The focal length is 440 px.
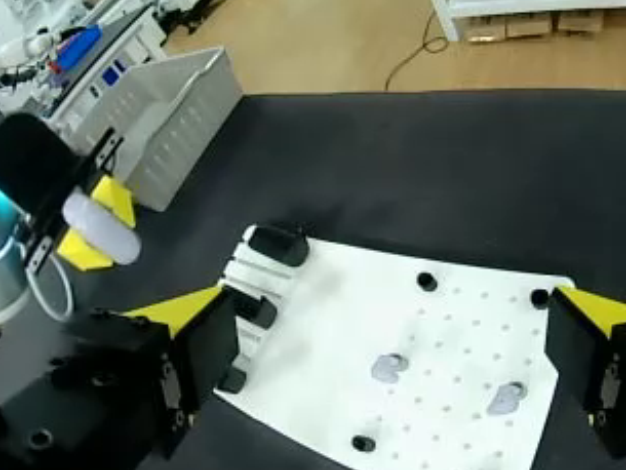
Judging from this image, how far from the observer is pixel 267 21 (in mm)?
2694

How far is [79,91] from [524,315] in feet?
5.37

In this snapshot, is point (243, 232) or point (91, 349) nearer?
point (91, 349)

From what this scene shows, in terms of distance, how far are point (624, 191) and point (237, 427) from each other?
0.34m

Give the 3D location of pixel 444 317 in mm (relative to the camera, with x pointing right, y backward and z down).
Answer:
(84, -277, 57)

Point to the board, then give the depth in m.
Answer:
(452, 440), 0.233 m

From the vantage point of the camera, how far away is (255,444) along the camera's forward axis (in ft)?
1.02

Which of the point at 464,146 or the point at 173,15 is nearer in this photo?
the point at 464,146

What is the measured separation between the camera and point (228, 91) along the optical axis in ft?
1.93

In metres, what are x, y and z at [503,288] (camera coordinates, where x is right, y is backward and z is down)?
(0.121, -0.264, 0.039)

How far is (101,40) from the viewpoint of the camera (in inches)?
65.16

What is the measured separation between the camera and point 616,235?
23.7cm

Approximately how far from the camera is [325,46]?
2107 mm

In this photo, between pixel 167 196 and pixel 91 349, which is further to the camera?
pixel 167 196

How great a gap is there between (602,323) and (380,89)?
173.3 centimetres

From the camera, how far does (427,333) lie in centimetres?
27.8

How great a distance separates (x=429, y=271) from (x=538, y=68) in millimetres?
1362

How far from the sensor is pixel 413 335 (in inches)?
11.14
